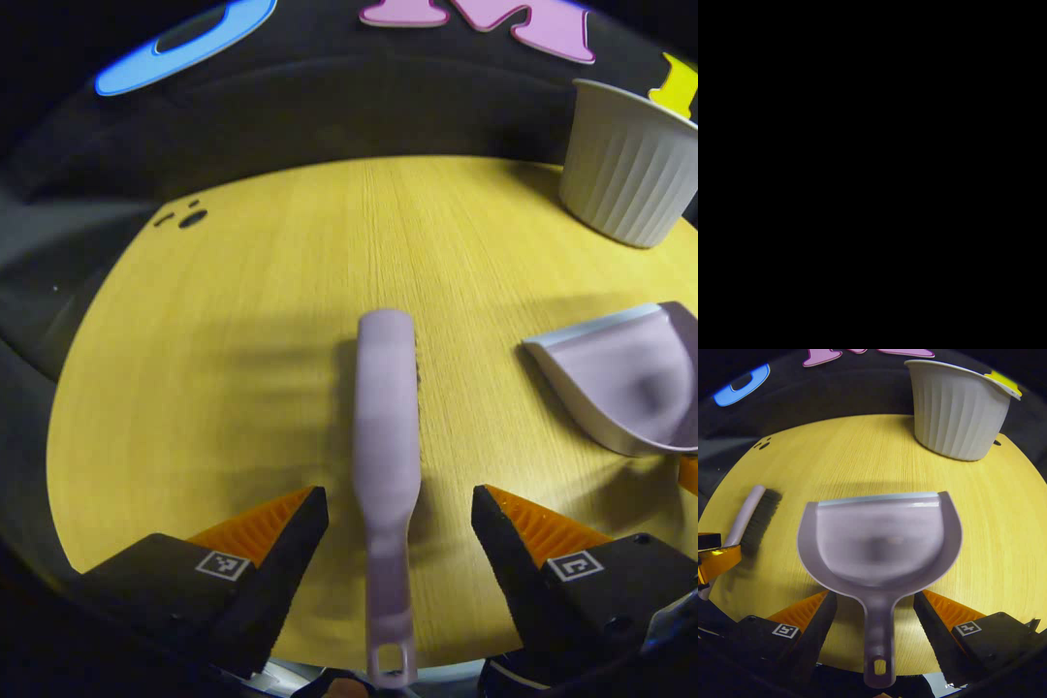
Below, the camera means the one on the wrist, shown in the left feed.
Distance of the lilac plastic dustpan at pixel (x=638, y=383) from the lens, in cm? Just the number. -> 16.7
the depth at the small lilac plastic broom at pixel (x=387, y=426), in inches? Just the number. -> 5.5
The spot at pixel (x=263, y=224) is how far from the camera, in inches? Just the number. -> 14.1
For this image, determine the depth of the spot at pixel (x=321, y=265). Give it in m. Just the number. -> 0.294
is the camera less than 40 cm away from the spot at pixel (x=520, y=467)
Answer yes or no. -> yes
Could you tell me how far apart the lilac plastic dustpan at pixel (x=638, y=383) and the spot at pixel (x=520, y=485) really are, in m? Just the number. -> 0.143
